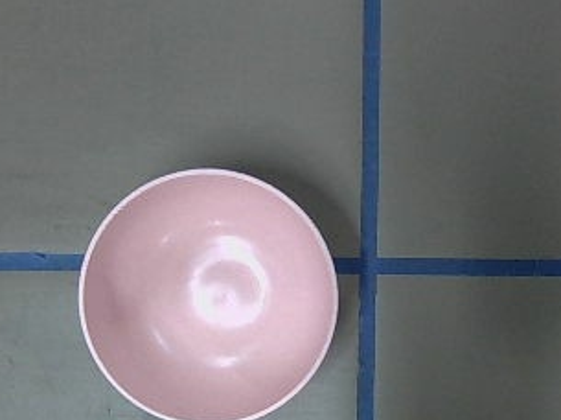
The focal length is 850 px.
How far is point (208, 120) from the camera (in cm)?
49.1
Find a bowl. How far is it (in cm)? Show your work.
Position in the image: (208, 279)
Opposite edges: (80, 298), (337, 298)
Span in the image = 337 − 80 = 257 px
Actual span ≈ 13.5 cm
Depth = focal length × actual span ÷ span in the image = 850 × 13.5 ÷ 257 = 44.6 cm
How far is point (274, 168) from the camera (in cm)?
49.3
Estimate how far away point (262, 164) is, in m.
0.493
